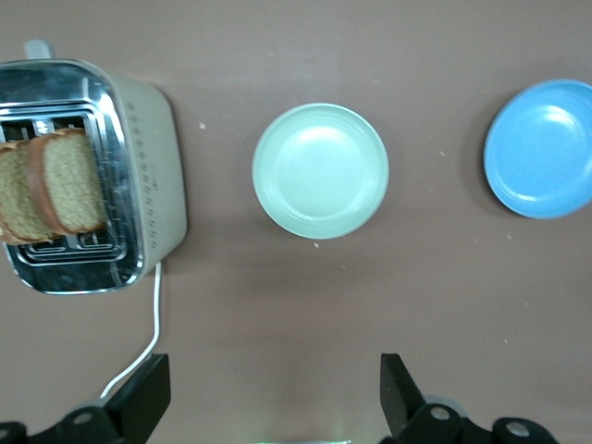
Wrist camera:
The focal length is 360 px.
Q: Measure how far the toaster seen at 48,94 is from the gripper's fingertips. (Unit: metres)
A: About 0.358 metres straight-line.
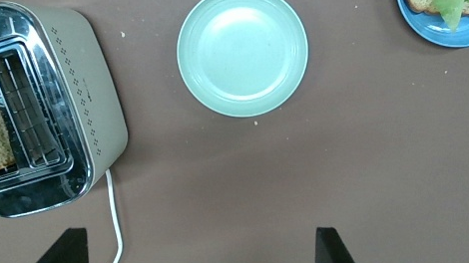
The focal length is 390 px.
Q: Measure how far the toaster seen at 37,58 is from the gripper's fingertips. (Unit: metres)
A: About 0.350 metres straight-line.
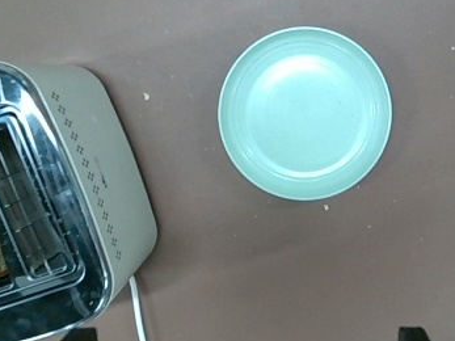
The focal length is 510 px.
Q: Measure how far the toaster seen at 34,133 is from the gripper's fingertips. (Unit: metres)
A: About 0.341 metres straight-line.
